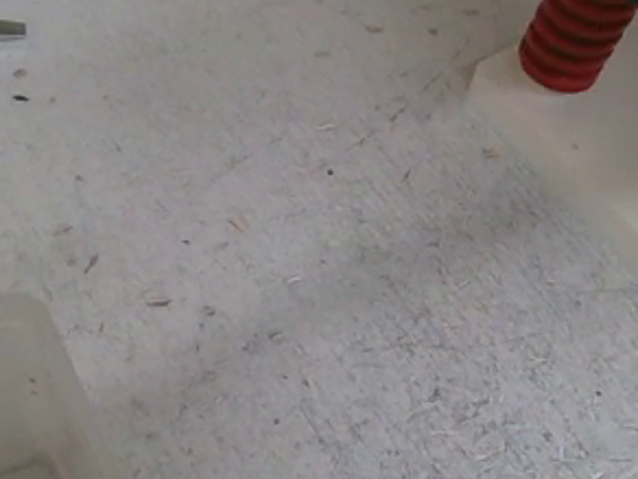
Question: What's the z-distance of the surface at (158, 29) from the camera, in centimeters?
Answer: 32.5 centimeters.

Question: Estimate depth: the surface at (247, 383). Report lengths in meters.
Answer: 0.251 meters.

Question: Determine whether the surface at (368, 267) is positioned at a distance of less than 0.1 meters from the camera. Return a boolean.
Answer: False

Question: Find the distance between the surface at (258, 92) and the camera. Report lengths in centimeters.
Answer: 31.4 centimeters.

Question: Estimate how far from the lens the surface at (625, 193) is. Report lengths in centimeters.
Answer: 30.8 centimeters.

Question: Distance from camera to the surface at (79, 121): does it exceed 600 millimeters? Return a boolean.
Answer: False

